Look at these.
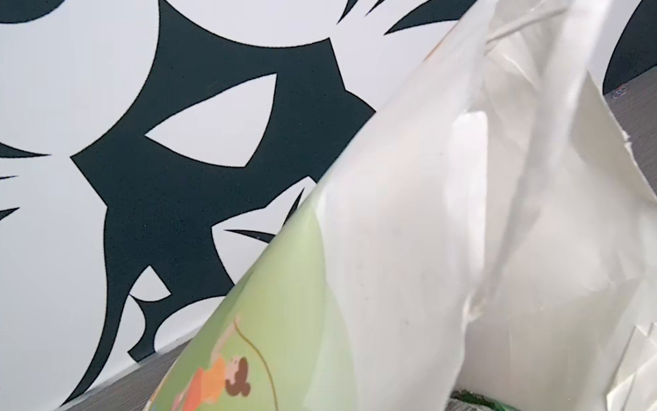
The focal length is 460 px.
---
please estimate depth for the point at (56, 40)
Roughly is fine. 368 millimeters.
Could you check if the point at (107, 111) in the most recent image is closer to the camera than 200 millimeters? No.
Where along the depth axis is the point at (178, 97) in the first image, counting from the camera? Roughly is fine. 409 millimeters.
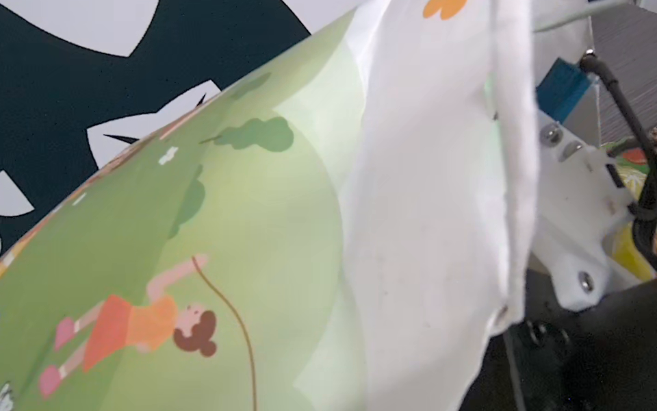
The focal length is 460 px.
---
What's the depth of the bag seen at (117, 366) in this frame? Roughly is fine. 131 millimeters.
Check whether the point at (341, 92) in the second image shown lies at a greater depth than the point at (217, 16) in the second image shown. No.
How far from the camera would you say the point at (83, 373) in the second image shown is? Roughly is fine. 137 millimeters.
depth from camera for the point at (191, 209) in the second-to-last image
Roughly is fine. 448 millimeters.
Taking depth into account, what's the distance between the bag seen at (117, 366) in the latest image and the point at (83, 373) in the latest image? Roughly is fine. 13 millimeters.
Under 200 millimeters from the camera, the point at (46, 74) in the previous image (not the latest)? No.
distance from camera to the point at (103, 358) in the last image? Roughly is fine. 136 millimeters.
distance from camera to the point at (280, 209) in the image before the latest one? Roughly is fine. 478 millimeters.
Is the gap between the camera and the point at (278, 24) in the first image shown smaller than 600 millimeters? Yes.
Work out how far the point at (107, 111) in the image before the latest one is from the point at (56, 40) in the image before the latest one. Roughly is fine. 52 millimeters.
